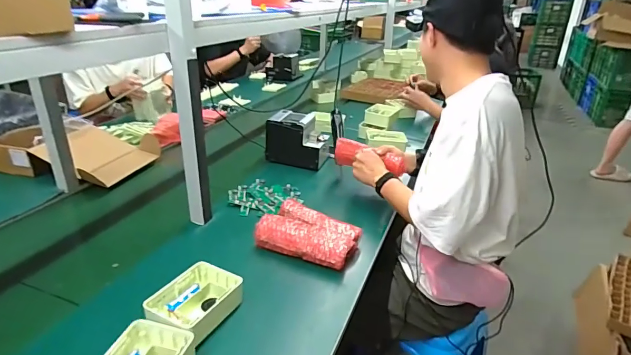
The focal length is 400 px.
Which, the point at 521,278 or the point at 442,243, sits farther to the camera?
the point at 521,278

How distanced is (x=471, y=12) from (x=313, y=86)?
1.470 meters

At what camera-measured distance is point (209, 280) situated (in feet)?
2.458

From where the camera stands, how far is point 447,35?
0.938 metres

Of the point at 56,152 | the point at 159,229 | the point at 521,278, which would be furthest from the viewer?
the point at 521,278

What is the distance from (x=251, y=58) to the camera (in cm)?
258.6

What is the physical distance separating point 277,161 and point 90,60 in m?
0.712

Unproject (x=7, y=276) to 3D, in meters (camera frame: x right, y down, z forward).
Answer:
(-0.622, 0.200, 0.799)

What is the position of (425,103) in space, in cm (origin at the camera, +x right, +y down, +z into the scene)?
(48.8, -33.1, 176.7)

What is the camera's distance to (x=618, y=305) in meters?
1.354

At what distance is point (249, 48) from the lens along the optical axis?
253.7 cm

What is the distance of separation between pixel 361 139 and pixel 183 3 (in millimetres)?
892

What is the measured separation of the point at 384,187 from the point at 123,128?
3.239 ft

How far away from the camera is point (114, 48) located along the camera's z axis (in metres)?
0.690

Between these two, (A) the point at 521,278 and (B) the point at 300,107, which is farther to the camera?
(B) the point at 300,107

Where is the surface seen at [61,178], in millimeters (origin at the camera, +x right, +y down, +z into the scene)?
(-685, 1, 1067)

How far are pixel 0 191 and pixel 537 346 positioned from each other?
1.992 metres

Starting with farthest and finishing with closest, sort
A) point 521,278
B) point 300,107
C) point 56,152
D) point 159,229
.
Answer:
1. point 300,107
2. point 521,278
3. point 159,229
4. point 56,152

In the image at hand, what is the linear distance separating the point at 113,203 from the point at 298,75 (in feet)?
5.501

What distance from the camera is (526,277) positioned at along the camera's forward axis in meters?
1.700

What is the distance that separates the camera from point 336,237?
84.7 cm

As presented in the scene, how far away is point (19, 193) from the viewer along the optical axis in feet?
3.769

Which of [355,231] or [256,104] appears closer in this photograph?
[355,231]
